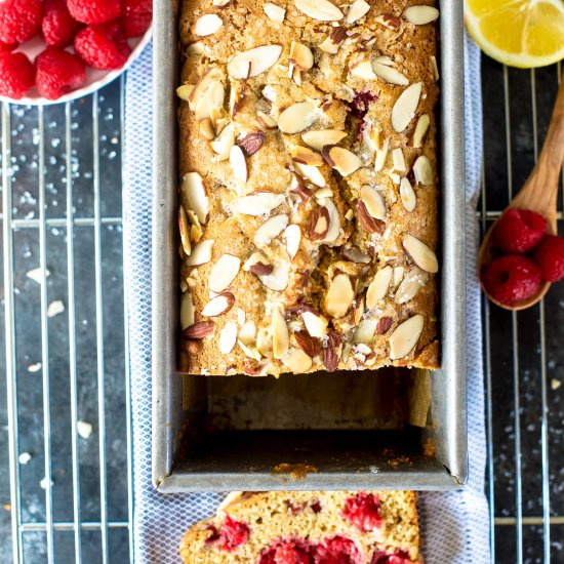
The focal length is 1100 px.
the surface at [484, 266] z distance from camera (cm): 46.3
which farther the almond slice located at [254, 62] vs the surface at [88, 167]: surface at [88, 167]
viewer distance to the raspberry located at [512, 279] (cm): 44.8
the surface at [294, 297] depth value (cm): 39.1
